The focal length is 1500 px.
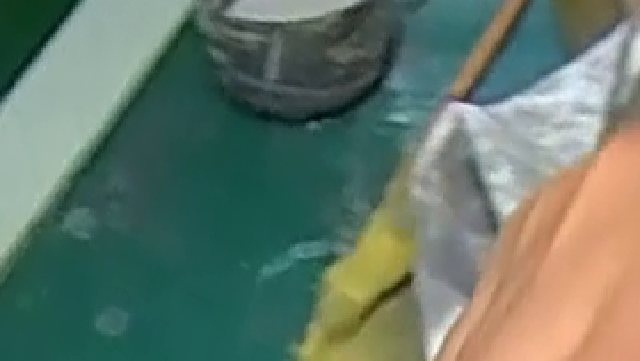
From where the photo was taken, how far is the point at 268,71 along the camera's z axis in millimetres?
506

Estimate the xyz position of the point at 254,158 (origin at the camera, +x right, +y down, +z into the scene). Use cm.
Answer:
(-2.3, -0.8, 52.4)

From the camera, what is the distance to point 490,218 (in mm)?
458

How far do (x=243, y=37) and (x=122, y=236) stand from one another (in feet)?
0.258

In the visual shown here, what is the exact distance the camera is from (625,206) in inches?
7.31

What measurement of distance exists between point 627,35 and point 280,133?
12.4 centimetres

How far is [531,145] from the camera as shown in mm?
465

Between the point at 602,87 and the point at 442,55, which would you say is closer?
the point at 602,87

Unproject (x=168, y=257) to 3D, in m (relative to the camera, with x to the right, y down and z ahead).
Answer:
(-0.051, 0.026, 0.499)

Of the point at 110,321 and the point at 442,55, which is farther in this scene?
the point at 442,55

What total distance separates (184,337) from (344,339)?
6.0cm

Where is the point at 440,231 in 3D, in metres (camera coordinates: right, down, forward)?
(0.036, 0.016, 0.451)

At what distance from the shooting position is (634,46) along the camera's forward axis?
0.510 meters

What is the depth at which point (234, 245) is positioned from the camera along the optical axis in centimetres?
50.0

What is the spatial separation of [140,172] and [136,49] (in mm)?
100

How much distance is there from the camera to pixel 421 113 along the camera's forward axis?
20.55 inches

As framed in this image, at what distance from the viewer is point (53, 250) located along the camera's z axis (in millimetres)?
504

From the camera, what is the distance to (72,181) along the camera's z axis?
1.718ft

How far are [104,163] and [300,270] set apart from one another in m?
0.091
